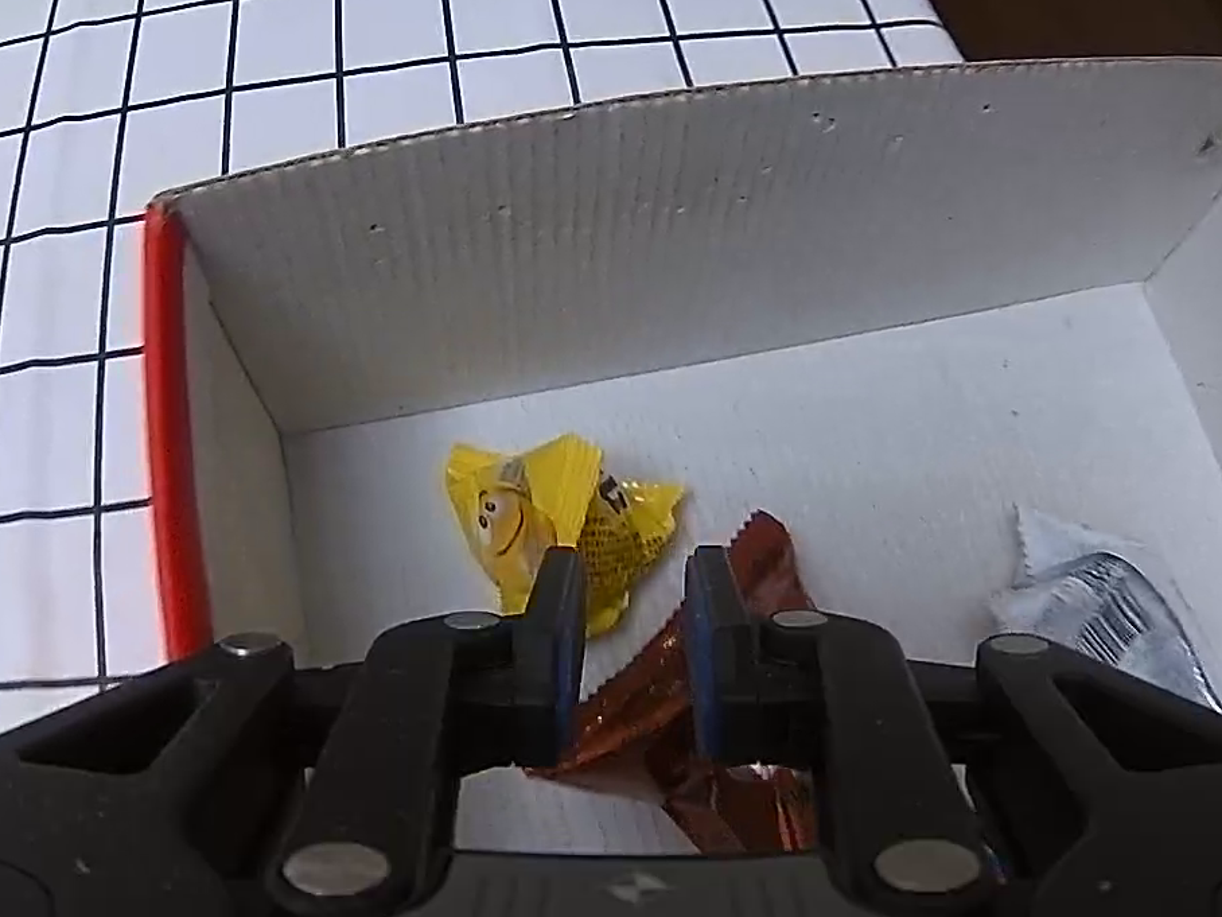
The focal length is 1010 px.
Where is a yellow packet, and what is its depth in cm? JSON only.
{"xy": [536, 500], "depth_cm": 21.8}
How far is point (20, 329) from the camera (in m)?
0.266
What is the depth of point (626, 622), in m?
0.240
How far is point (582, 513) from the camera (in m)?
0.210
